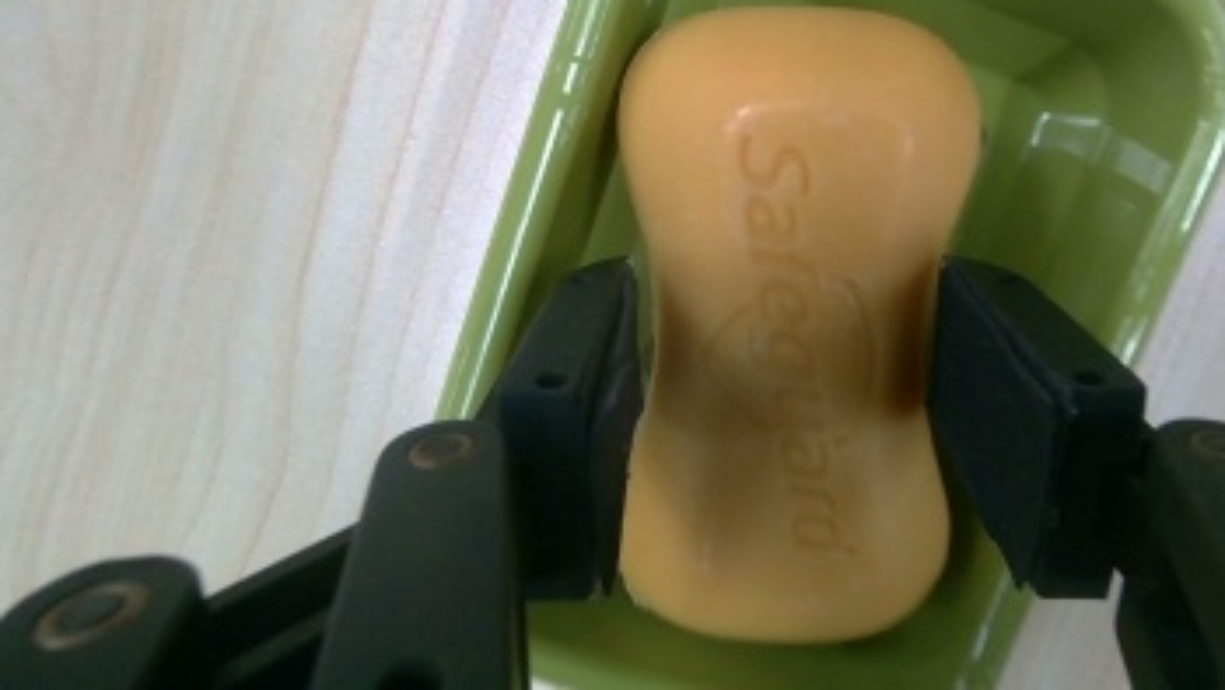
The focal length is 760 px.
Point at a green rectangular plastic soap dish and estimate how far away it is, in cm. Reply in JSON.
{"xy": [1086, 22], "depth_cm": 11.4}
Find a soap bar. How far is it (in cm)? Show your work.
Position in the image: (799, 127)
Edge pixels: (799, 8), (799, 639)
Size in the image = 639 - 8 = 631 px
Physical size: about 7.1 cm
Depth = focal length * physical size / size in the image = 760 * 7.1 / 631 = 8.6 cm
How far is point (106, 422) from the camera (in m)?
0.141
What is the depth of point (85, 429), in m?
0.141
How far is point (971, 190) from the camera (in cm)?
13.1
